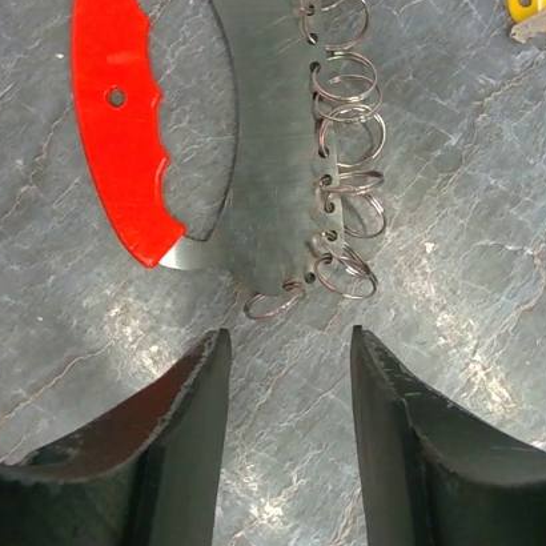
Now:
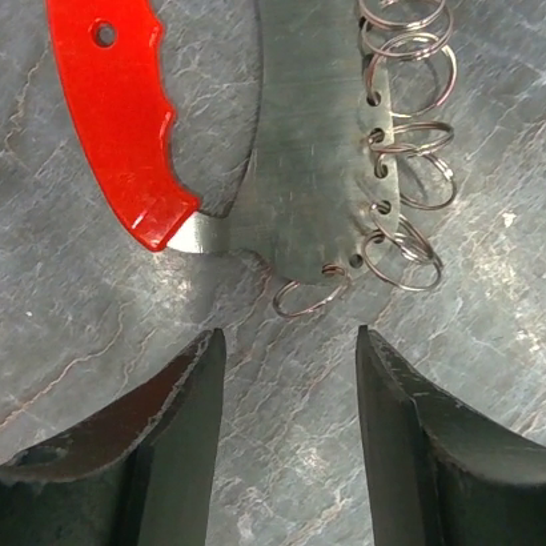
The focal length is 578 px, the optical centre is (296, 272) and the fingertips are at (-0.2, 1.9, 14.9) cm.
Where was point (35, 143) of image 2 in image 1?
[54, 179]
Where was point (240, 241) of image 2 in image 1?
[218, 260]
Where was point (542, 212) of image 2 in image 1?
[455, 242]
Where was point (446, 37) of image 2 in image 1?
[377, 108]
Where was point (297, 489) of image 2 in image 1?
[261, 471]
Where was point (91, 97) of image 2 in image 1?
[103, 145]
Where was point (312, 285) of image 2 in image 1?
[275, 297]
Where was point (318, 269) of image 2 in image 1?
[280, 284]
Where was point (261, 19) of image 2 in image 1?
[238, 90]
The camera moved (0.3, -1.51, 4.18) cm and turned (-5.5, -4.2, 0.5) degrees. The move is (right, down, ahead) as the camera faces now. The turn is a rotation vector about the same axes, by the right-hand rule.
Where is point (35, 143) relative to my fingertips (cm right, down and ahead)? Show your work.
Match in image 1: (54, 179)
Lens distortion: small
Without the rotation = (54, 179) rotated by (5.5, 4.2, -0.5) degrees = (97, 126)
Shift in x = 97 - 35 = 62 px
Pixels from centre = 97 - 296 = -199 px
Depth = (focal length · move right - pixels from centre · move ahead) / shift = (578 · 0.3 - (-199) · 4.18) / 62 = (173.4 - (-831.82)) / 62 = 1005.22 / 62 = 16.2 cm
Right of the camera = (x - centre x) · depth / focal length = (35 - 296) · 16.2 / 578 = -7.3 cm
Down from the camera = (y - centre y) · depth / focal length = (143 - 272) · 16.2 / 578 = -3.6 cm
Offset = (right, down, depth) - fingertips = (-7.3, -3.6, 16.2) - (-0.2, 1.9, 14.9) = (-7.1, -5.5, 1.3) cm
Between the fingers? no
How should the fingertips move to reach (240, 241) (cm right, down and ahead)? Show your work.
Match in image 1: (218, 260)
Lens distortion: small
Without the rotation = (218, 260) rotated by (5.5, 4.2, -0.5) degrees = (260, 205)
Shift in y = 205 - 241 = -36 px
Pixels from centre = 205 - 272 = -67 px
Depth = (focal length · move down - pixels from centre · move ahead) / shift = (578 · (-1.51) - (-67) · 4.18) / (-36) = (-872.78 - (-280.06)) / (-36) = -592.72 / (-36) = 16.5 cm
Right of the camera = (x - centre x) · depth / focal length = (240 - 296) · 16.5 / 578 = -1.6 cm
Down from the camera = (y - centre y) · depth / focal length = (241 - 272) · 16.5 / 578 = -0.9 cm
Offset = (right, down, depth) - fingertips = (-1.6, -0.9, 16.5) - (-0.2, 1.9, 14.9) = (-1.4, -2.8, 1.6) cm
Between the fingers? no
